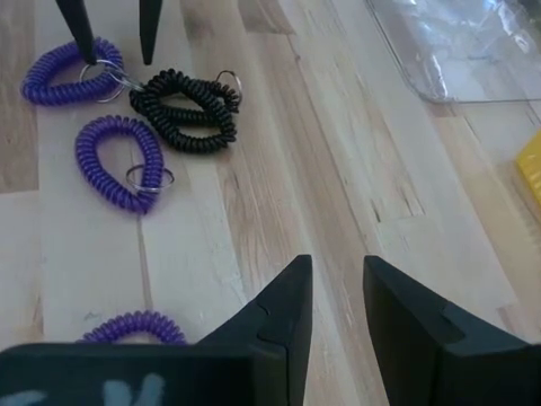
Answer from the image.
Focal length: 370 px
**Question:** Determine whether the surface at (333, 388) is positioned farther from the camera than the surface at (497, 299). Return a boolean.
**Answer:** false

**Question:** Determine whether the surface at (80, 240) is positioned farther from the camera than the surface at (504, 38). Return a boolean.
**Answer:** false

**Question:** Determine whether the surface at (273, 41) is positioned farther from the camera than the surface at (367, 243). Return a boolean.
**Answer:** true

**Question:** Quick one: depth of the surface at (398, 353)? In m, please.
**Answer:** about 0.075 metres

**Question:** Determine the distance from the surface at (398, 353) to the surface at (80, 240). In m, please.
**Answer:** about 0.160 metres

